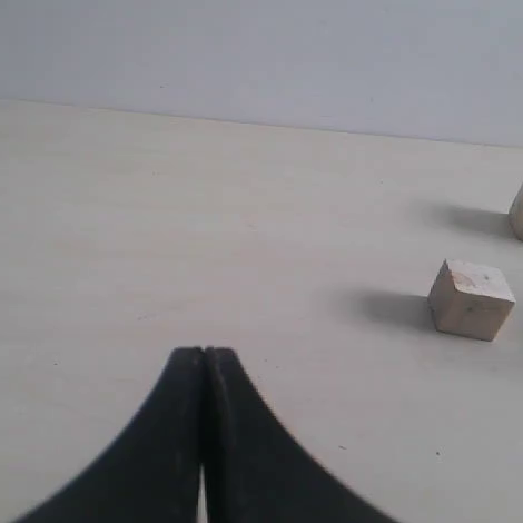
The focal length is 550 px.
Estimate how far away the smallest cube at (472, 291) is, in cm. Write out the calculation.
Real size ≈ 5.2 cm
Endpoints: (464, 335), (478, 265)
Size in pixels = sqrt((478 - 464)^2 + (335 - 265)^2) = 71 px
Distance from the camera = focal length * real size / size in pixels = 550 * 5.2 / 71 = 40.3 cm
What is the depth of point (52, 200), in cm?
49.7
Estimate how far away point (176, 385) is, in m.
0.097
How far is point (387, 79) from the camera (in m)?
0.651
